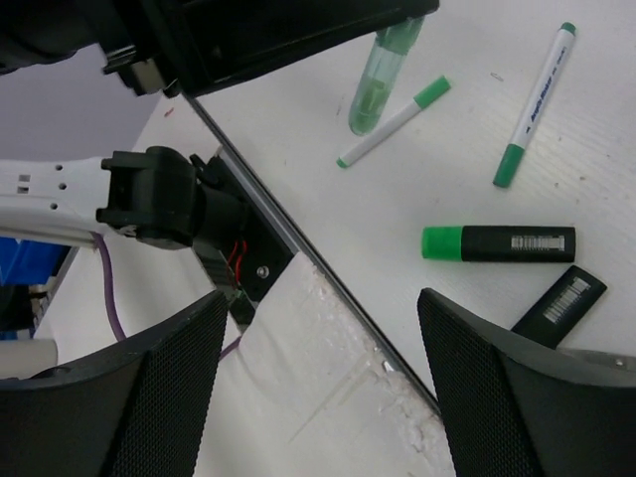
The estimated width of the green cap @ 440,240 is 0.030 m.
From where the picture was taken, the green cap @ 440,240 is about 0.300 m away.
